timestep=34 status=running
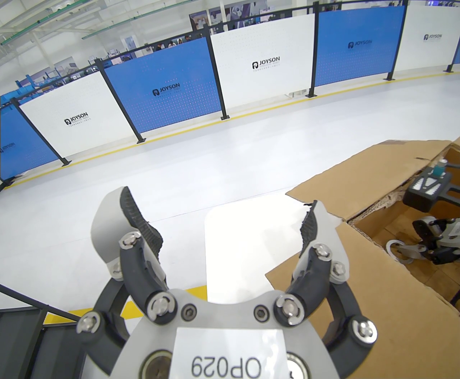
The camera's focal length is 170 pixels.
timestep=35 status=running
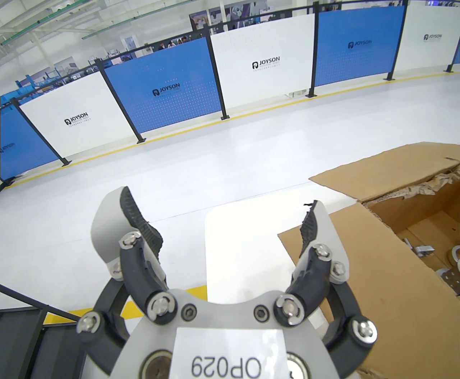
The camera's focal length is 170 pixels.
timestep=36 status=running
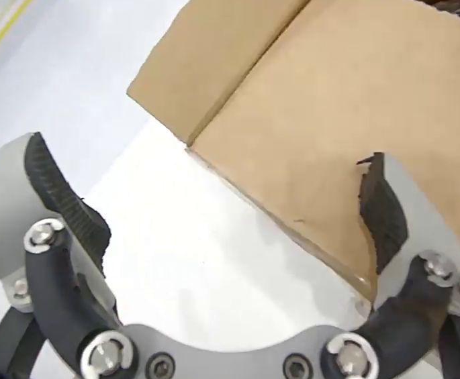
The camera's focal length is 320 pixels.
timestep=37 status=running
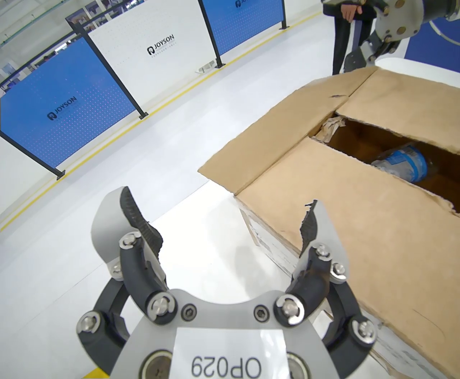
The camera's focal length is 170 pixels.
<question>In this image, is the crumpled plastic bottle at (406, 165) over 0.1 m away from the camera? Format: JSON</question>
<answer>{"answer": true}</answer>
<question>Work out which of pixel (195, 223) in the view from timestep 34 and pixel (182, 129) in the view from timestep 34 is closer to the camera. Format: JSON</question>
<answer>{"answer": "pixel (195, 223) in the view from timestep 34"}</answer>
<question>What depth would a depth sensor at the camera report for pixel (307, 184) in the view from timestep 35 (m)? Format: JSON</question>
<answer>{"answer_m": 1.37}</answer>
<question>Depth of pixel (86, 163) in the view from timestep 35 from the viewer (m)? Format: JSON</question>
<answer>{"answer_m": 2.51}</answer>
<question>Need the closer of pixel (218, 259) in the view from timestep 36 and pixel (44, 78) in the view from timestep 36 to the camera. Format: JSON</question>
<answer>{"answer": "pixel (218, 259) in the view from timestep 36"}</answer>
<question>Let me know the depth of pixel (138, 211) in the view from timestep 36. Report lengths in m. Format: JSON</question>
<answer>{"answer_m": 0.37}</answer>
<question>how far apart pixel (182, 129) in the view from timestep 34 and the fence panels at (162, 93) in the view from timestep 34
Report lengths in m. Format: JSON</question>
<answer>{"answer_m": 0.57}</answer>
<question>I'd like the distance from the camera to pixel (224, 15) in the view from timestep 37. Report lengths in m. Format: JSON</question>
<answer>{"answer_m": 2.30}</answer>
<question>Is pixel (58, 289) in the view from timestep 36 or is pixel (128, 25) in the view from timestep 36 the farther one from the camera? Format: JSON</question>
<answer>{"answer": "pixel (128, 25) in the view from timestep 36"}</answer>
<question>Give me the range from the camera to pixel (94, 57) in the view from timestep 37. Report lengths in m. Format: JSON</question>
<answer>{"answer_m": 1.81}</answer>
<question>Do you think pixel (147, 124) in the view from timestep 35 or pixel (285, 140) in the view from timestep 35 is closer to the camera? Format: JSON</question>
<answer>{"answer": "pixel (285, 140) in the view from timestep 35"}</answer>
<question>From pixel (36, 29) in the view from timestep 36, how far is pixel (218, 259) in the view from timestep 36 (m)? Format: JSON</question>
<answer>{"answer_m": 2.25}</answer>
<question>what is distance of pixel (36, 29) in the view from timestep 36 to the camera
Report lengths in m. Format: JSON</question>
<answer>{"answer_m": 1.88}</answer>
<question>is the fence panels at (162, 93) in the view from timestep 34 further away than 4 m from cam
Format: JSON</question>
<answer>{"answer": false}</answer>
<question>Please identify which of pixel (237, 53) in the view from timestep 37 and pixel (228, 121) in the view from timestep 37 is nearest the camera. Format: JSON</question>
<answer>{"answer": "pixel (228, 121) in the view from timestep 37"}</answer>
